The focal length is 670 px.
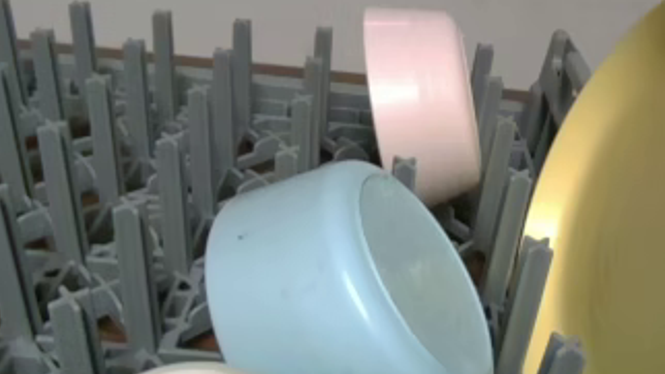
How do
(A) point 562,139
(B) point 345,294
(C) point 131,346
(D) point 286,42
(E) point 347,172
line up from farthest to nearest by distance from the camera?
(D) point 286,42 → (A) point 562,139 → (C) point 131,346 → (E) point 347,172 → (B) point 345,294

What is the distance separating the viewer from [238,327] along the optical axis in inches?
7.94

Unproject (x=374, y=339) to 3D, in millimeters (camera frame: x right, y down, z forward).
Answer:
(12, 44, 192)

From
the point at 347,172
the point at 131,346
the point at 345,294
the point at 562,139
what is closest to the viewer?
the point at 345,294

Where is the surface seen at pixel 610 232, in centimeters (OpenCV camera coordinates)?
(12.8, 2.1, 30.1)

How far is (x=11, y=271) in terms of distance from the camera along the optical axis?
0.941 feet

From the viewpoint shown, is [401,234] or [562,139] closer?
[401,234]

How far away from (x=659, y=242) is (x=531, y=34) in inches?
14.07

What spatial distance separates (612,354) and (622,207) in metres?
0.066

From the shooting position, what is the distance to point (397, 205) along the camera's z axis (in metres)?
0.245

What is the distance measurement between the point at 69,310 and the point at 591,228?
0.746 ft

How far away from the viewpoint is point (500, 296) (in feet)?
1.097

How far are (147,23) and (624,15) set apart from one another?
421 millimetres

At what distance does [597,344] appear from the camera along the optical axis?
28.6 cm

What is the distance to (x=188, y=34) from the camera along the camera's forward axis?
609 mm

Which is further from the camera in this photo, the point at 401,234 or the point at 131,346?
the point at 131,346

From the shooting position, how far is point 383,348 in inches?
7.55

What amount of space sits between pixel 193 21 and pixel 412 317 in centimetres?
46.4

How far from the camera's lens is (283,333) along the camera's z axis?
0.644 feet

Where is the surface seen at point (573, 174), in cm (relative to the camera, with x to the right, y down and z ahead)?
(12.0, -0.6, 32.7)

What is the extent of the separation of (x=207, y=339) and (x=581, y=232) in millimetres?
186

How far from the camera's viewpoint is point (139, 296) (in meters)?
0.284

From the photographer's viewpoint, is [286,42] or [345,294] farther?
[286,42]
